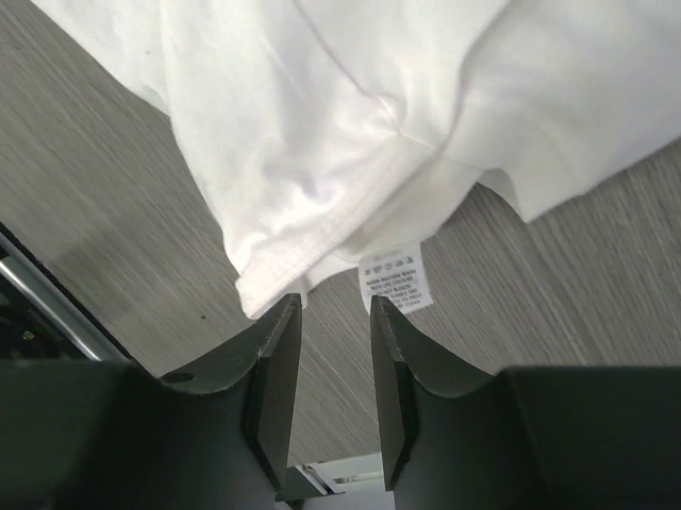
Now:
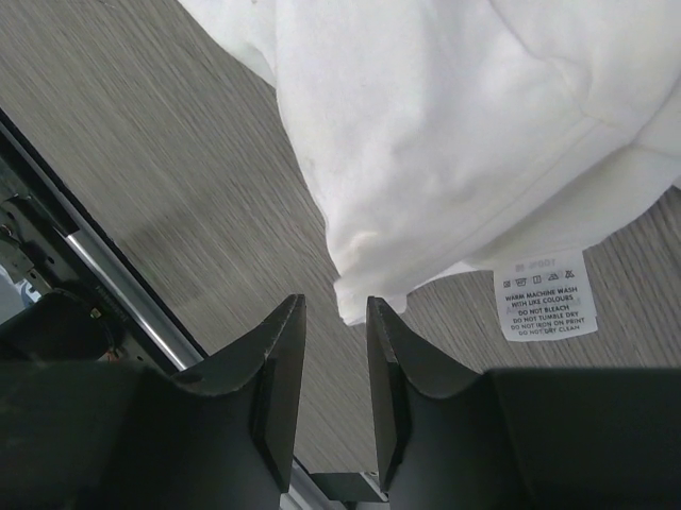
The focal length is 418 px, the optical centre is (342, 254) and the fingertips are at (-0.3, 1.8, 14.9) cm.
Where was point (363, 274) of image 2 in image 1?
[258, 272]
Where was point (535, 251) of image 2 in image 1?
[387, 244]
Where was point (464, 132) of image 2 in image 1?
[318, 152]
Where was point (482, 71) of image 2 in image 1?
[328, 106]
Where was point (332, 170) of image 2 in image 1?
[220, 187]
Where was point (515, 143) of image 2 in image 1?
[357, 159]
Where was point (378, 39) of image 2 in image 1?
[244, 83]
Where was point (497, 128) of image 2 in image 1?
[343, 148]
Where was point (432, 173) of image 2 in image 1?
[297, 185]
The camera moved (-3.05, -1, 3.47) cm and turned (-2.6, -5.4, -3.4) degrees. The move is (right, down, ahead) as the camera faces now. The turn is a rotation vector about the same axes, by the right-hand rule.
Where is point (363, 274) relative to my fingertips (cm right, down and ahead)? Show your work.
Match in image 1: (258, 272)
Lens distortion: small
Corrected for the turn = (258, 272) rotated by (2.6, 5.4, 3.4) degrees = (298, 249)
Parallax in x = 298 - 363 = -65 px
Pixels from centre = 298 - 342 = -44 px
Depth = (focal length * move right - pixels from centre * move ahead) / parallax = (418 * (-3.05) - (-44) * 3.47) / (-65) = (-1274.9 - (-152.68)) / (-65) = -1122.22 / (-65) = 17.3 cm
Right of the camera = (x - centre x) * depth / focal length = (363 - 342) * 17.3 / 418 = 0.9 cm
Down from the camera = (y - centre y) * depth / focal length = (274 - 254) * 17.3 / 418 = 0.8 cm
Offset = (right, down, depth) - fingertips = (0.9, 0.8, 17.3) - (-0.3, 1.8, 14.9) = (1.2, -1.0, 2.4) cm
Between the fingers? no
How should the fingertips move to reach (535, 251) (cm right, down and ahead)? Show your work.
Match in image 1: (387, 244)
Lens distortion: small
Corrected for the turn = (387, 244) rotated by (2.6, 5.4, 3.4) degrees = (429, 229)
Parallax in x = 429 - 535 = -106 px
Pixels from centre = 429 - 342 = 87 px
Depth = (focal length * move right - pixels from centre * move ahead) / parallax = (418 * (-3.05) - 87 * 3.47) / (-106) = (-1274.9 - 301.89) / (-106) = -1576.79 / (-106) = 14.9 cm
Right of the camera = (x - centre x) * depth / focal length = (535 - 342) * 14.9 / 418 = 6.9 cm
Down from the camera = (y - centre y) * depth / focal length = (251 - 254) * 14.9 / 418 = -0.1 cm
Offset = (right, down, depth) - fingertips = (6.9, -0.1, 14.9) - (-0.3, 1.8, 14.9) = (7.2, -1.9, 0.0) cm
Between the fingers? no
